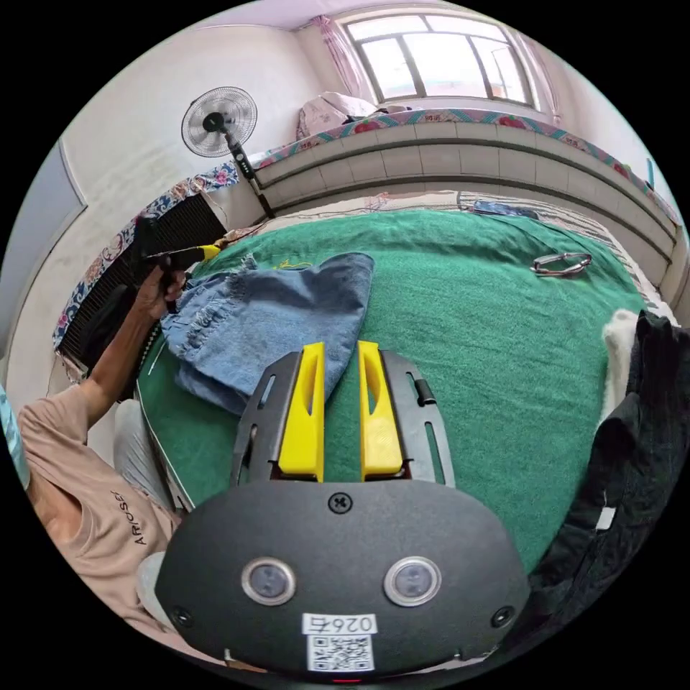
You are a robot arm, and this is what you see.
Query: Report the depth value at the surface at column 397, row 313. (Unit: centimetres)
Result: 30.5cm.
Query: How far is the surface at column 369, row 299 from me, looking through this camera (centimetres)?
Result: 34.4cm.
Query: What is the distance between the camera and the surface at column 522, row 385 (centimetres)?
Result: 19.0cm.
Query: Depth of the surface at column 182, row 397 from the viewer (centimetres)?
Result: 37.2cm.
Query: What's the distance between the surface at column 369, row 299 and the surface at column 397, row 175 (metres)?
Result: 1.342m.
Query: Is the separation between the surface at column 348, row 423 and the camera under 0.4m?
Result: Yes.
